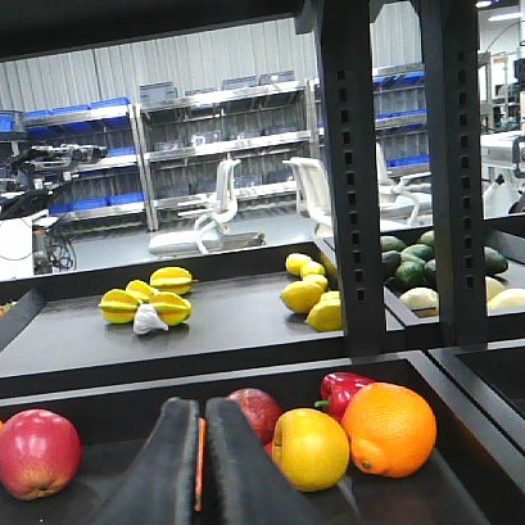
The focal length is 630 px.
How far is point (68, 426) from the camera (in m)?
0.726
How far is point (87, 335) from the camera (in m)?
1.281
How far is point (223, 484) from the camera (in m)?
0.087
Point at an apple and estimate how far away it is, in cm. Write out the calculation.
Location: (39, 449)
Edges: (27, 409), (48, 494)
Size in pixels = √((48 − 27)² + (494 − 409)²) = 88 px
Actual size ≈ 9.6 cm
Depth = focal length × actual size ÷ size in pixels = 630 × 9.6 ÷ 88 = 68.7 cm
